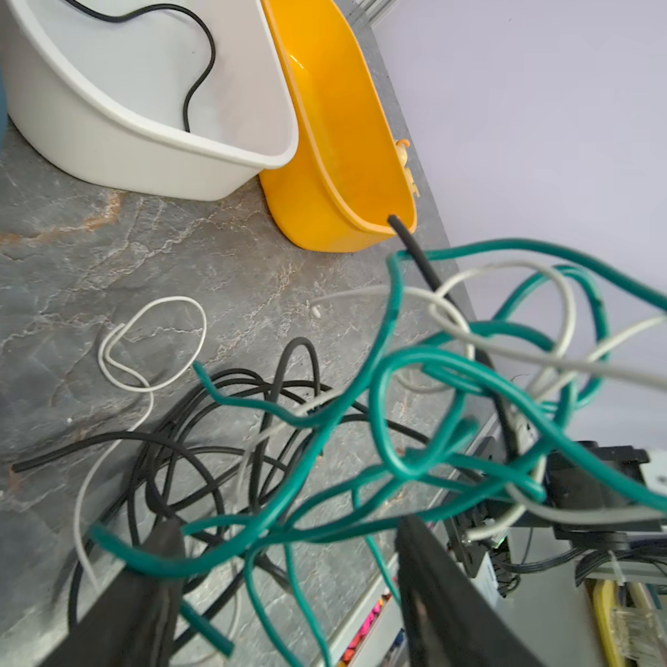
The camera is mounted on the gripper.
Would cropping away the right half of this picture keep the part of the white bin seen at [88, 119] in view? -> yes
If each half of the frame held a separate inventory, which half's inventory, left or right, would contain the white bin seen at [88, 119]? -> left
